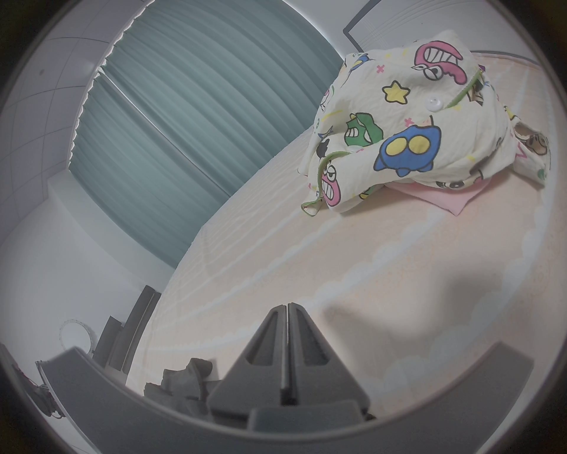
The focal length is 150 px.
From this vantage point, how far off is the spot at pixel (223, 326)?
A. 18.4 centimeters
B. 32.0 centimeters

A

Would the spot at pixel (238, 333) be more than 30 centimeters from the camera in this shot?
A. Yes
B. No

B

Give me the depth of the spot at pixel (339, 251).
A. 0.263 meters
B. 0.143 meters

B

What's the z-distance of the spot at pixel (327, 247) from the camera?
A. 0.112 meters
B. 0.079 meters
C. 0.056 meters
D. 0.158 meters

D

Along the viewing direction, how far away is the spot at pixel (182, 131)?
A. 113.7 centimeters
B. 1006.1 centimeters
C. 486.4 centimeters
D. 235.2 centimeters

A

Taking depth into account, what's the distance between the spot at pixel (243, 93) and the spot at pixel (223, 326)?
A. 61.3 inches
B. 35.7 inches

A

